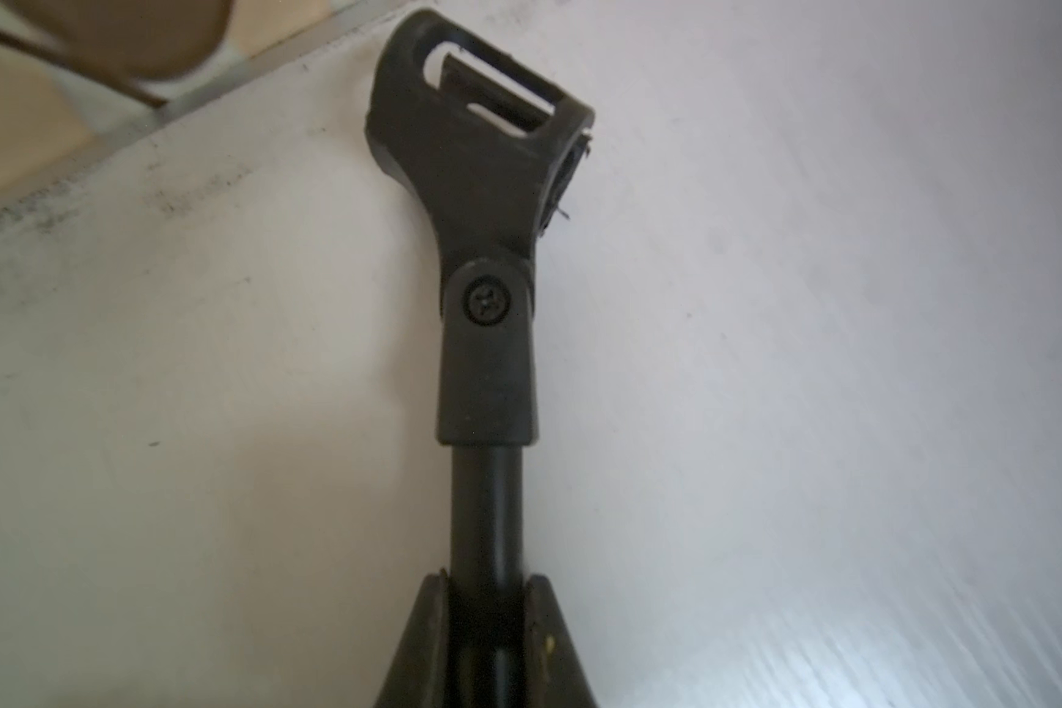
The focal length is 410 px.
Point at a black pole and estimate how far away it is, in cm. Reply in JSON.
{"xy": [486, 699], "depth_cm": 6.9}
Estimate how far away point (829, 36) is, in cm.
12.7
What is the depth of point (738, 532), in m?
0.10
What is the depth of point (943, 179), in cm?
11.8
